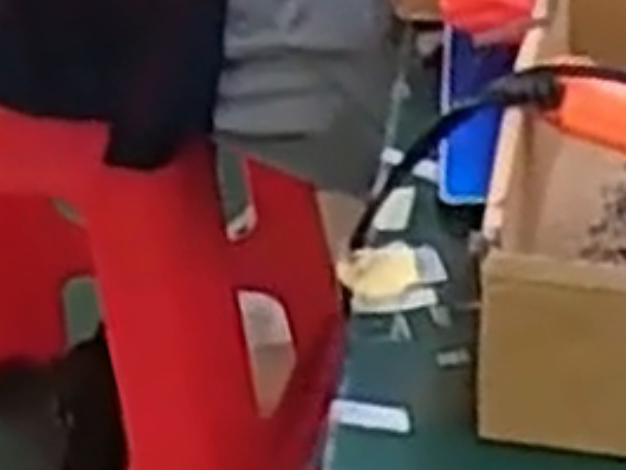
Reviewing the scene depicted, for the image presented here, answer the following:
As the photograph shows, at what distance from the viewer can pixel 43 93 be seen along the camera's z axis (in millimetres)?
1179

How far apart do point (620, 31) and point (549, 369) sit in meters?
0.17

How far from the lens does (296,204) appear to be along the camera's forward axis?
1.56 metres

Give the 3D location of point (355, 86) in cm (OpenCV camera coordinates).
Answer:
(2.7, -9.3, 114.2)

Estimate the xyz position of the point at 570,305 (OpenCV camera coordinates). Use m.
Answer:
(0.074, 0.021, 0.519)

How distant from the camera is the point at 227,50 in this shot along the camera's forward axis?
1139 millimetres

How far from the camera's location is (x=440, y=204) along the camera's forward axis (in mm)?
652

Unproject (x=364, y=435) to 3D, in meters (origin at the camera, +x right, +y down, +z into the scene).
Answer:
(0.016, 0.061, 0.555)

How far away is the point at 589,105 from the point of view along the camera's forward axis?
56.6 cm

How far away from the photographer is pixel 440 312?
60.8 centimetres

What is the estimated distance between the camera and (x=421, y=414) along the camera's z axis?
56.1 cm

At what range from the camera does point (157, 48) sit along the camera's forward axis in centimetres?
114.0

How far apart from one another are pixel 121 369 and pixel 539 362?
0.97 m

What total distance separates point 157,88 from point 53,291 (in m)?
0.49

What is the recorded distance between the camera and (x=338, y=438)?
0.55 meters
